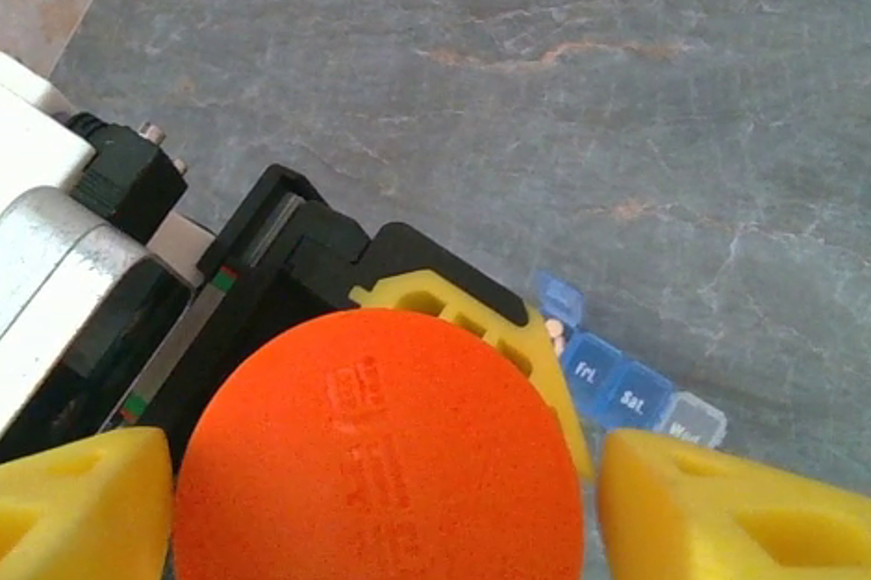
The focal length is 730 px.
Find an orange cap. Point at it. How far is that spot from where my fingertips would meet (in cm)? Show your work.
Where the fingertips would meet: pixel (386, 462), depth ≈ 9.3 cm
Orange cap: pixel (378, 482), depth ≈ 8.4 cm
Ahead = object depth − fingertip depth = 8.4 − 9.3 = -0.9 cm
Right of the fingertips ≈ -0.1 cm
Down from the fingertips ≈ -0.1 cm
Distance = √(ahead² + right² + down²) = √((-0.9)² + (-0.1)² + (-0.1)²) = 0.9 cm
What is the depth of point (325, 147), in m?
0.535
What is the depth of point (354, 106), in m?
0.531
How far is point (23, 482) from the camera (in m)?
0.074
